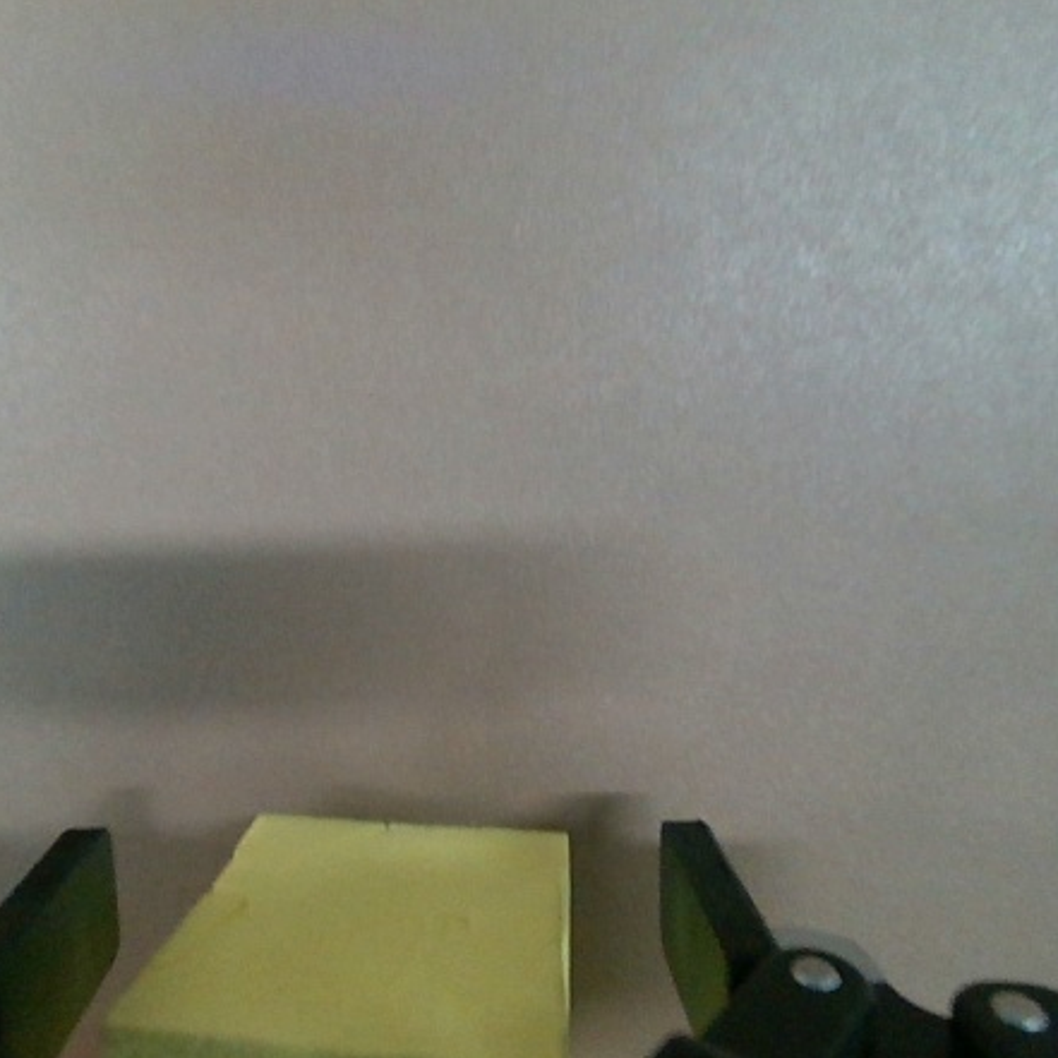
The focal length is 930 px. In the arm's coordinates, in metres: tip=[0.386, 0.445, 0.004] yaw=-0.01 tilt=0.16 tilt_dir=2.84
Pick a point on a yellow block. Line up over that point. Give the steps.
Yellow block: at (363, 939)
Going straight down, the gripper lands at: (390, 835)
Offset right in the image: about 0.003 m
Offset up in the image: about -0.002 m
Image right, in the arm's axes = (cos(yaw), sin(yaw)) = (cos(-0.01), sin(-0.01)) = (1.000, -0.010)
Image up, in the arm's axes = (-sin(yaw), cos(yaw)) = (0.010, 1.000)
Move = offset right * image right + offset up * image up = 0.003 * (1.000, -0.010) + (-0.002) * (0.010, 1.000) = (0.003, -0.002) m
New position = tip + move = (0.386, 0.445) + (0.003, -0.002) = (0.389, 0.443) m
Length of the move = sqrt(0.003^2 + (-0.002)^2) = 0.004 m
Lined up already (within 0.02 m)? 0.004 < 0.02, so yes
